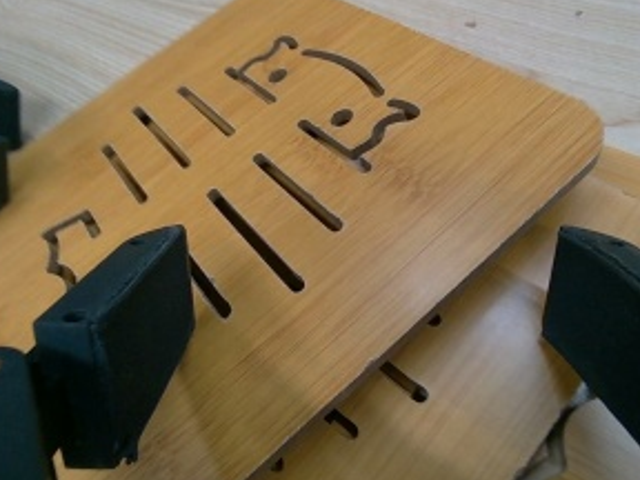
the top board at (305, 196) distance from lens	4.2 in
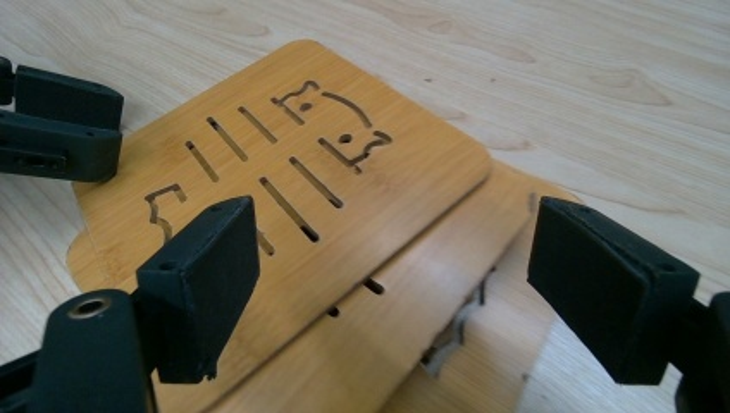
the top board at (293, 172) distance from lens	6.3 in
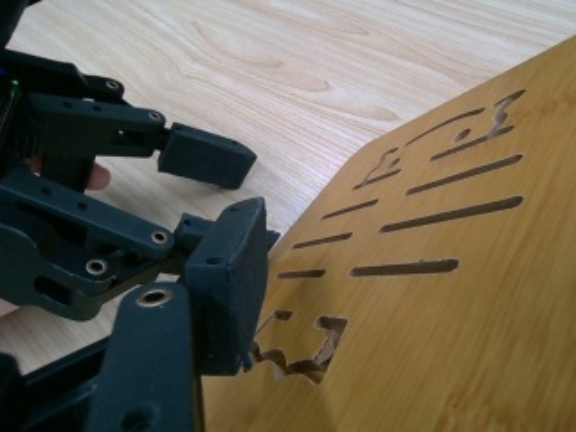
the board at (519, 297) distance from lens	2.1 in
